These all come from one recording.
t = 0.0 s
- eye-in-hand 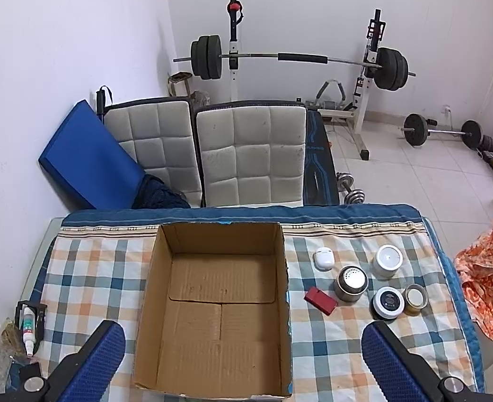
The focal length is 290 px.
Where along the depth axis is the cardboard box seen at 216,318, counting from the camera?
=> 56.8 cm
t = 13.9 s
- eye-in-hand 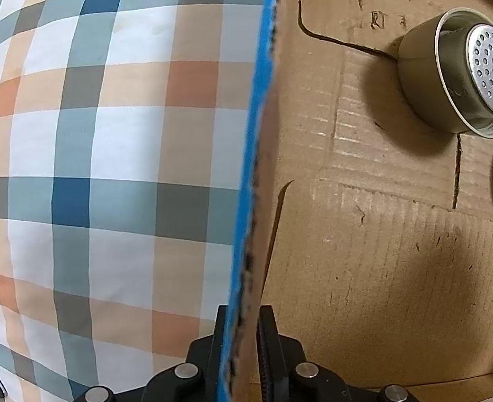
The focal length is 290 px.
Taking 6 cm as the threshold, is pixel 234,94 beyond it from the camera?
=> yes
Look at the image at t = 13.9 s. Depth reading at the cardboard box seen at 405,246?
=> 15.5 cm
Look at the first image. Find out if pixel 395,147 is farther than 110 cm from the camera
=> yes
